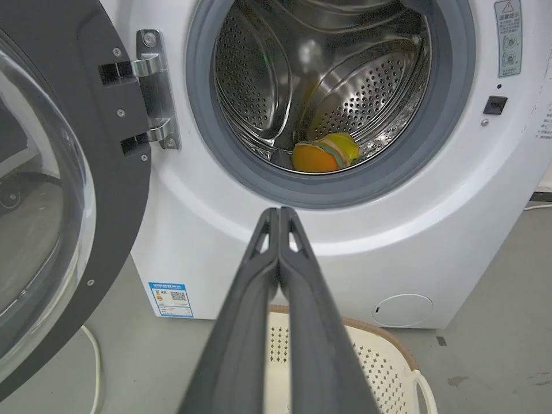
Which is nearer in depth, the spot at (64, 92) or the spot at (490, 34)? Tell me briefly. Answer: The spot at (64, 92), it seems.
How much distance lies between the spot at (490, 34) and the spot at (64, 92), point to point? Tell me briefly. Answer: ~42.9 centimetres
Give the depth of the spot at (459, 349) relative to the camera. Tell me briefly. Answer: I'd estimate 57.1 centimetres.
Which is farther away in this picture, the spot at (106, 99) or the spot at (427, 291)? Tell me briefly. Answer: Farther: the spot at (427, 291)
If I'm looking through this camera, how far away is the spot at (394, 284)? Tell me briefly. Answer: I'd say 49.5 centimetres.
